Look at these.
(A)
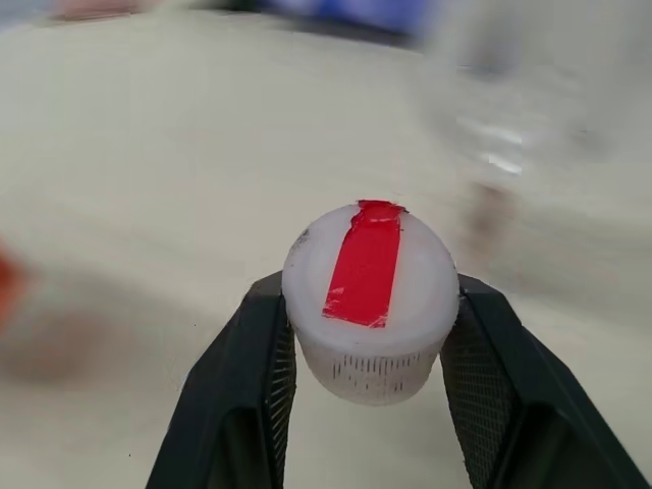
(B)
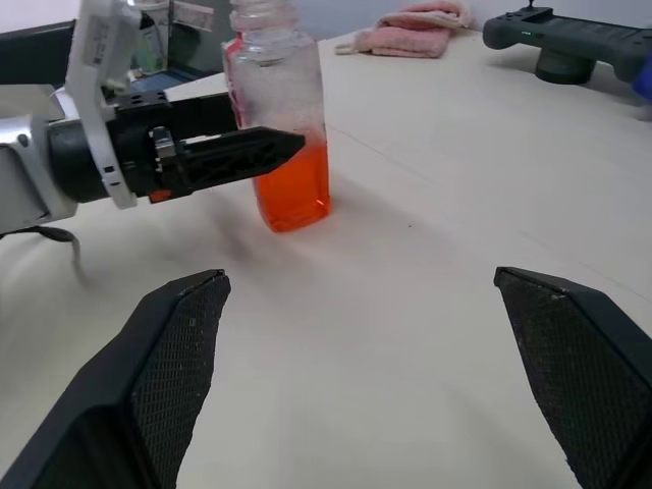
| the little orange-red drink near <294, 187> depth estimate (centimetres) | 29 |
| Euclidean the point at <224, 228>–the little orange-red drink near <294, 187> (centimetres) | 7 |
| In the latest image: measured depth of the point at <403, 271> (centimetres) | 26 |
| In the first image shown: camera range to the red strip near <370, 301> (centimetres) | 7 |
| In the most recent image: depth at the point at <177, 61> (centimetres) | 103 |
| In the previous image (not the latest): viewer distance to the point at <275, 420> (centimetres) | 6 |
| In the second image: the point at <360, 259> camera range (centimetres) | 28 |
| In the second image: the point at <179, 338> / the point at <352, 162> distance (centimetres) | 32 |
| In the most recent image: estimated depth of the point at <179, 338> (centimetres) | 7 |
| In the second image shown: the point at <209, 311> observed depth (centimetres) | 9 |
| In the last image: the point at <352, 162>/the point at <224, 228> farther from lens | point at <352, 162> |
